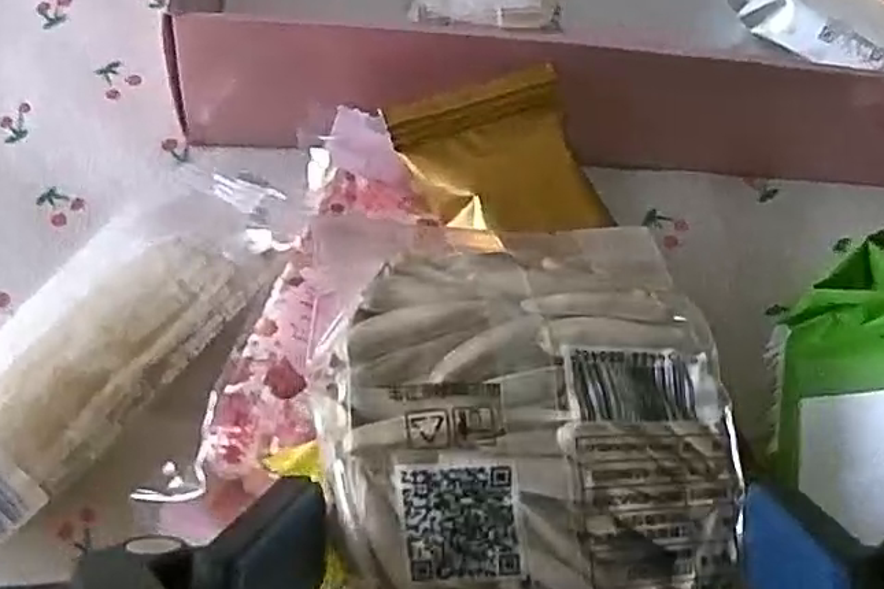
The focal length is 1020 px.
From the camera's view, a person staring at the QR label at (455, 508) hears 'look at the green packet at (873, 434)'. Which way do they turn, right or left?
right

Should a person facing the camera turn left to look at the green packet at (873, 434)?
yes

